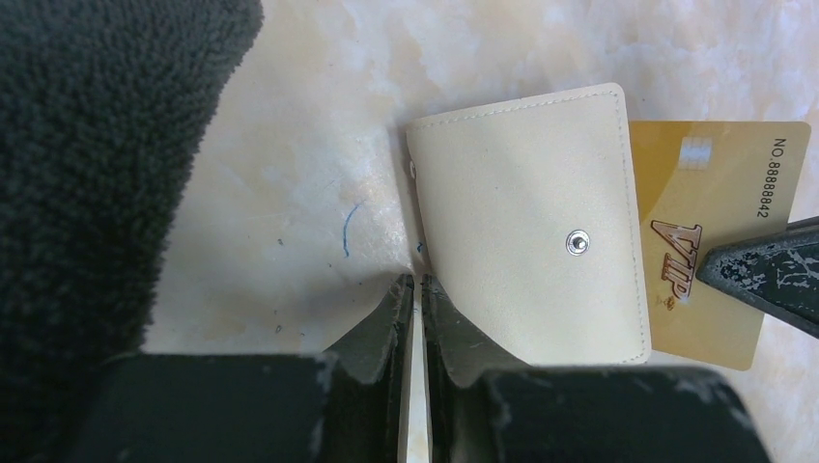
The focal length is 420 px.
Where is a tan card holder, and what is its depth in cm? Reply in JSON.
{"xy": [524, 173], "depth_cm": 14.4}
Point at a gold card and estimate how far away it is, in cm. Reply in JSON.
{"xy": [718, 169], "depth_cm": 13.7}
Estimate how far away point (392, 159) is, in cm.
15.0
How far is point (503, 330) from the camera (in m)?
0.15
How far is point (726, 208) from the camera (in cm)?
13.7
